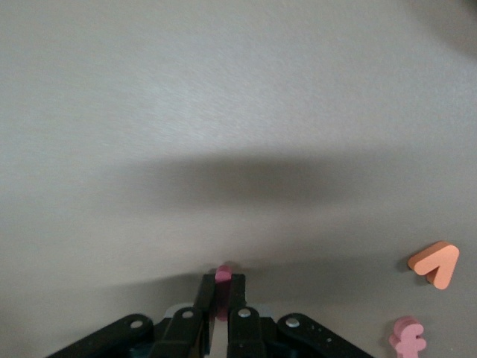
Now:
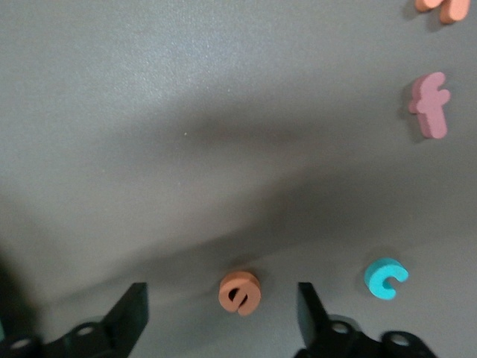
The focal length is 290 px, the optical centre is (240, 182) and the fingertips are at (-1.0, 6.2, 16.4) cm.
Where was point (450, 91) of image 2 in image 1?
[427, 341]
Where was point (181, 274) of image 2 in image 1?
out of view
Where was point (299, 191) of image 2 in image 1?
out of view
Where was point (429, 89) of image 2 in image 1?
[409, 335]
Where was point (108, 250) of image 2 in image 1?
out of view
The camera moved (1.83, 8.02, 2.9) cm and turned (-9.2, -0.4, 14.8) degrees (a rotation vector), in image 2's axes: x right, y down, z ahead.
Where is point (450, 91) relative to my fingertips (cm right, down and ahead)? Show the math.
Same point in image 1: (427, 341)
Lens distortion: small
Without the rotation = (427, 341) rotated by (9.2, 0.4, -14.8) degrees = (446, 237)
Disparity in y = 237 - 91 = 146 px
Pixels from centre = 237 - 182 = 55 px
Depth = (focal length · move down - pixels from centre · move ahead) / disparity = (290 · 8.02 - 55 · 2.9) / 146 = (2325.8 - 159.5) / 146 = 2166.3 / 146 = 14.8 cm
Right of the camera = (x - centre x) · depth / focal length = (450 - 240) · 14.8 / 290 = 10.7 cm
Down from the camera = (y - centre y) · depth / focal length = (91 - 182) · 14.8 / 290 = -4.6 cm
From the fingertips = (right, down, depth) - fingertips = (10.7, -4.6, 14.8) - (-1.0, 6.2, 16.4) = (11.7, -10.8, -1.6) cm
If I closed now, would that point be between the fingertips? no
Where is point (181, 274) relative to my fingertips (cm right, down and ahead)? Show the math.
Same point in image 1: out of view, so can't triangulate
Depth by eye ≈ 17.5 cm
Right of the camera = (x - centre x) · depth / focal length = (181 - 240) · 17.5 / 290 = -3.6 cm
Down from the camera = (y - centre y) · depth / focal length = (274 - 182) · 17.5 / 290 = 5.6 cm
From the fingertips = (right, down, depth) - fingertips = (-3.6, 5.6, 17.5) - (-1.0, 6.2, 16.4) = (-2.6, -0.6, 1.1) cm
If I closed now, would that point be between the fingertips? maybe
